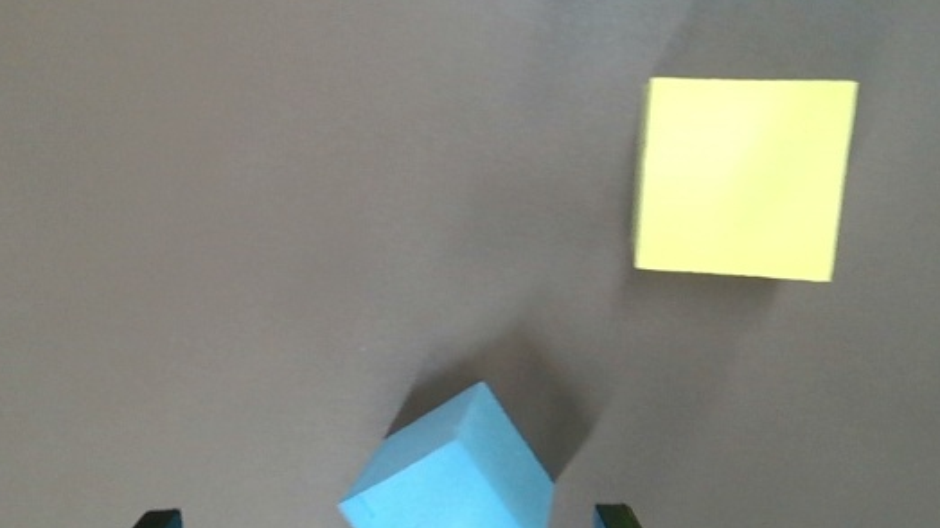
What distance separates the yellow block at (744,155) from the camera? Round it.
9 inches

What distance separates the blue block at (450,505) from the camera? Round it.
11 inches

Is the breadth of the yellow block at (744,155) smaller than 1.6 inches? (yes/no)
no

